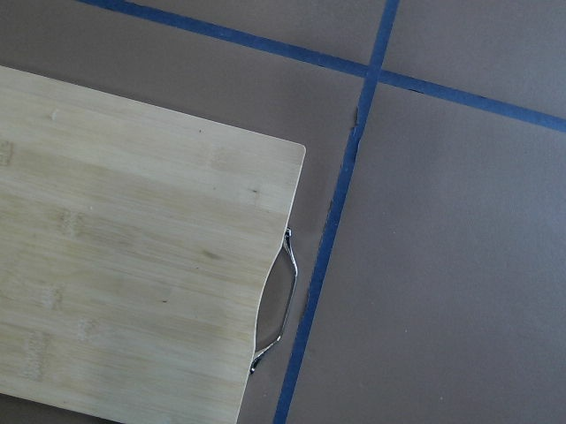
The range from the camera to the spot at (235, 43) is 321 mm.
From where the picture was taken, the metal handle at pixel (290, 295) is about 324 mm away.
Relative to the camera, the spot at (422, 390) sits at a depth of 331 mm.
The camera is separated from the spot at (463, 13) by 327 mm.
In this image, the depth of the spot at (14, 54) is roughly 315 mm.
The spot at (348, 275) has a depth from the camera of 328 mm.
